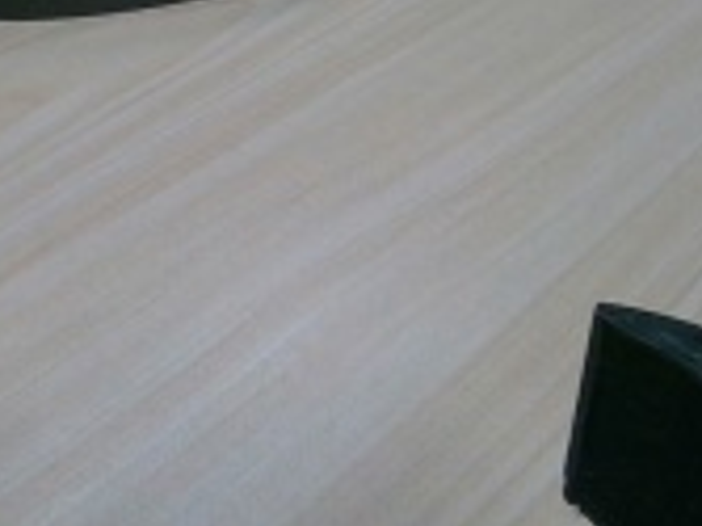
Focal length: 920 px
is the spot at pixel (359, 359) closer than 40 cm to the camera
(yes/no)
yes
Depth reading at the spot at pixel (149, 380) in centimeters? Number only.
18.5
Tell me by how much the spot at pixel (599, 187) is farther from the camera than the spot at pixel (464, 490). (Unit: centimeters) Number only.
6.9
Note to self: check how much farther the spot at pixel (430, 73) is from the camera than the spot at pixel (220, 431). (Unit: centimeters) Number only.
9.8
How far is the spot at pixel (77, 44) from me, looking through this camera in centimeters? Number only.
26.6
